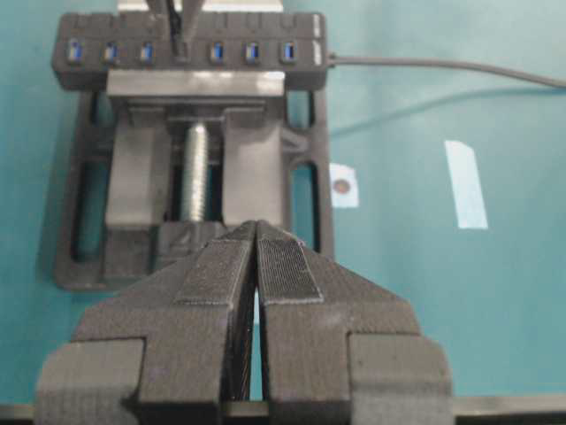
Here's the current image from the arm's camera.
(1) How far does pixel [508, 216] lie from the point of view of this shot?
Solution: That's 13.6 inches.
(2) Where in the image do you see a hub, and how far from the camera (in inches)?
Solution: [89, 74], 12.5 inches
